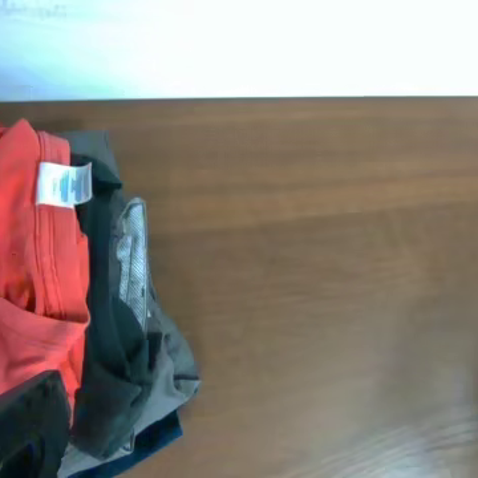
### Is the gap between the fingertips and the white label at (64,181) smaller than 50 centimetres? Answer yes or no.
yes

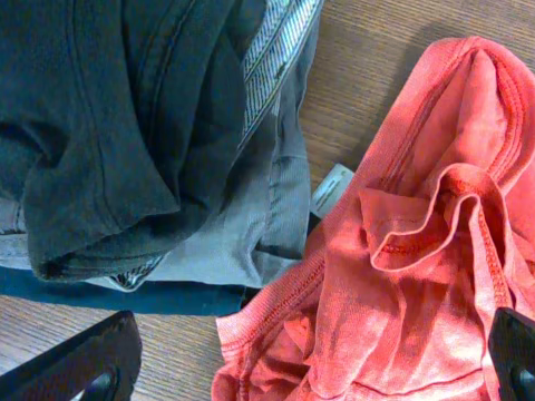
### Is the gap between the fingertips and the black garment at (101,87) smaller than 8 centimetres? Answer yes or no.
no

